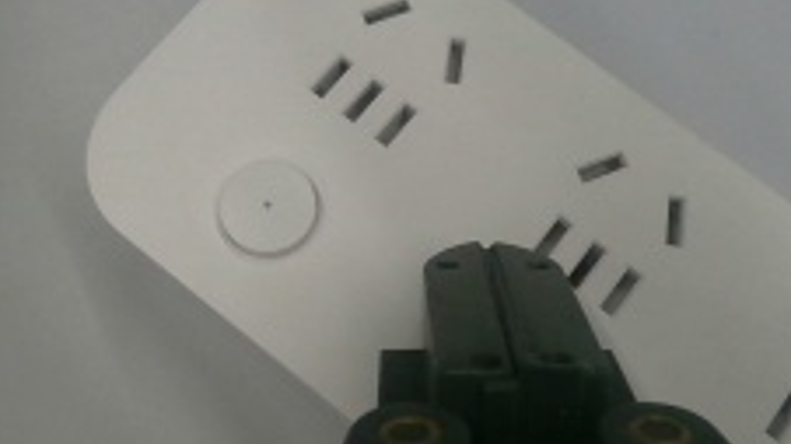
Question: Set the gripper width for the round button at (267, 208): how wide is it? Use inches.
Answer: 0.6

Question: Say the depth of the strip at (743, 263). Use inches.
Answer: 4.5

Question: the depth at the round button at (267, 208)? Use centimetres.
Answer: 11.2

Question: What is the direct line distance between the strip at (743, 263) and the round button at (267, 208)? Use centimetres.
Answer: 7.2

